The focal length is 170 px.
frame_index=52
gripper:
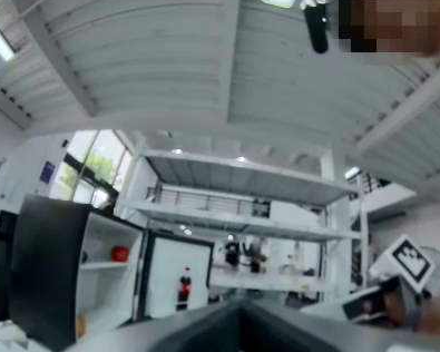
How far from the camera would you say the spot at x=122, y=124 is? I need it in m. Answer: 2.21 m
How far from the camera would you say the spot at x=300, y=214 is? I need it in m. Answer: 4.00 m
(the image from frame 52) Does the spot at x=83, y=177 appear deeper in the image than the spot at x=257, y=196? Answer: Yep
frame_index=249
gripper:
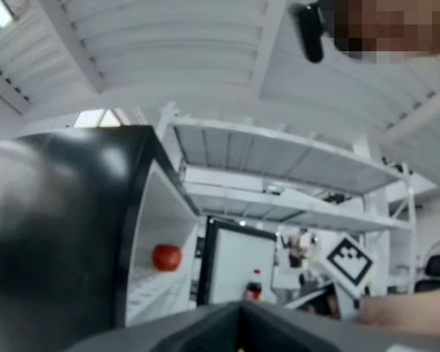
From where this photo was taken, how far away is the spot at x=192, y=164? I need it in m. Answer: 1.56 m
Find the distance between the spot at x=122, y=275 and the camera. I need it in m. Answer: 0.11 m
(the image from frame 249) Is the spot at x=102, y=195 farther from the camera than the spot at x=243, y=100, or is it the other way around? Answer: The spot at x=243, y=100
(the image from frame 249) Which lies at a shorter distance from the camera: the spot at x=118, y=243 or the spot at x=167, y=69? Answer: The spot at x=118, y=243
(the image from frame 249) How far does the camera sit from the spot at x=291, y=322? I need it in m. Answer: 0.05 m
